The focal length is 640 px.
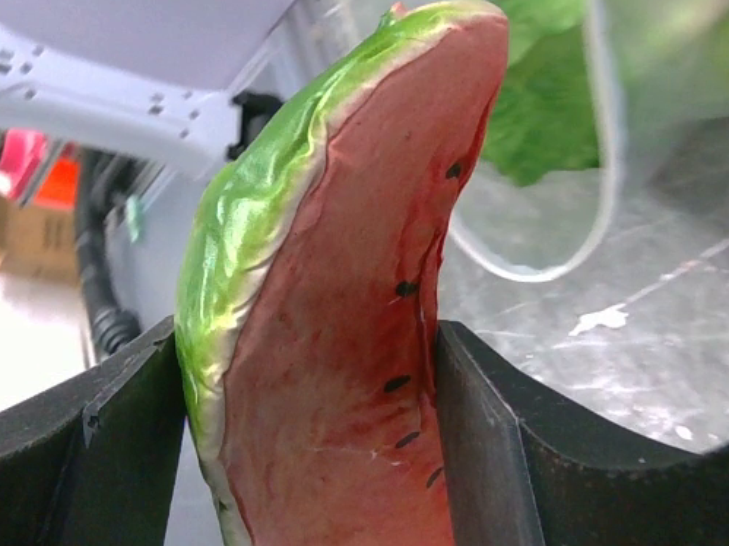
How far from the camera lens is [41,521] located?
0.227 ft

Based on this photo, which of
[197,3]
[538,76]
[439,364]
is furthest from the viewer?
[197,3]

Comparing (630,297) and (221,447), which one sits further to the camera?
(630,297)

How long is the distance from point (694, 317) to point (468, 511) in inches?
12.89

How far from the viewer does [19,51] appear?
1.396 feet

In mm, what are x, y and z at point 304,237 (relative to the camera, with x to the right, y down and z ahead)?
(-10, -6, 108)

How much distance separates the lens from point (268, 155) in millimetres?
109

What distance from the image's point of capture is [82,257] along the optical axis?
3.201 feet

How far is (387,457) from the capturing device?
0.13 meters

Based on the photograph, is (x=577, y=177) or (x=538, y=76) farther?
(x=577, y=177)

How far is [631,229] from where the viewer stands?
0.42 metres

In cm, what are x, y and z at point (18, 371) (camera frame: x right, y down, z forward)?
(-134.4, 38.1, 241.0)

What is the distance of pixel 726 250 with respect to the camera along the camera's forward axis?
375 mm

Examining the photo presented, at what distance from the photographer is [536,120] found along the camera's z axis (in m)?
0.31

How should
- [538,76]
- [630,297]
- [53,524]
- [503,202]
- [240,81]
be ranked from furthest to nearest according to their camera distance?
[240,81]
[503,202]
[630,297]
[538,76]
[53,524]

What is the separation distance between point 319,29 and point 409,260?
2.191 ft

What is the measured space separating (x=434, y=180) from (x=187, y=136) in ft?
1.33

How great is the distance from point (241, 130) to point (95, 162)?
0.66 metres

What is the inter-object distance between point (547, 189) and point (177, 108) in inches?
11.34

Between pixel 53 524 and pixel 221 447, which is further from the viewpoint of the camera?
pixel 221 447

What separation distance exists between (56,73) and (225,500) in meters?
0.42

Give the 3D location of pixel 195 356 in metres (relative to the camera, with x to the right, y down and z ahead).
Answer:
(-0.030, 0.015, 0.111)

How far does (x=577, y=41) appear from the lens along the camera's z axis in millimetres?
285
